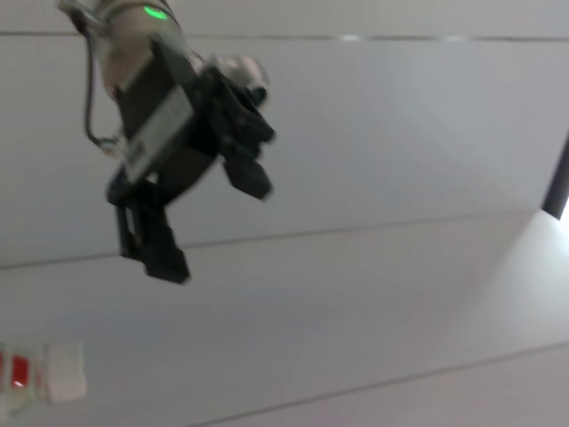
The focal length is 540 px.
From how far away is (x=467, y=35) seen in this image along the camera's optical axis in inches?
34.18

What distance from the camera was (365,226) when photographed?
3.218 ft

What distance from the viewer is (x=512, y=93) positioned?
0.944m

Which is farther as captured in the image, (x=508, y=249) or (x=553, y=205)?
(x=553, y=205)

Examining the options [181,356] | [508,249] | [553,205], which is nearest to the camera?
[181,356]

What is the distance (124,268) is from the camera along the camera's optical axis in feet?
2.691

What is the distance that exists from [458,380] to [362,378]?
0.116m

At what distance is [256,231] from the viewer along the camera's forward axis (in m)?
0.921

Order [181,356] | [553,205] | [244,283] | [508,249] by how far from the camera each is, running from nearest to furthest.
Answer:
[181,356], [244,283], [508,249], [553,205]

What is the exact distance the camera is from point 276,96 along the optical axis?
0.824 m

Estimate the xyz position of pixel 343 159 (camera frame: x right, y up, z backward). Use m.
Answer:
(0.089, 0.092, -0.906)

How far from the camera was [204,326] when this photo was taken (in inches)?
28.13

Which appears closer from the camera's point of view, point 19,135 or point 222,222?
point 19,135

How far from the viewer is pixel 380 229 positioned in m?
0.964

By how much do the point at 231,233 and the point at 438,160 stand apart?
390 mm

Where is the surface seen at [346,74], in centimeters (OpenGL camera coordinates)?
(8.6, 21.8, -84.0)

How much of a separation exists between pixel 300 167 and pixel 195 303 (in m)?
0.286

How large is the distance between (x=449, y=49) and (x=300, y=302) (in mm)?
470

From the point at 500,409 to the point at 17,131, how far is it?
0.702 metres

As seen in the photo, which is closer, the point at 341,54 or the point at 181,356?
the point at 181,356

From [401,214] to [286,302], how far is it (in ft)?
1.094

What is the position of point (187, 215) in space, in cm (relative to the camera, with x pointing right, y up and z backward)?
(-16.8, -0.2, -87.1)

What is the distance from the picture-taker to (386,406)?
2.006 ft
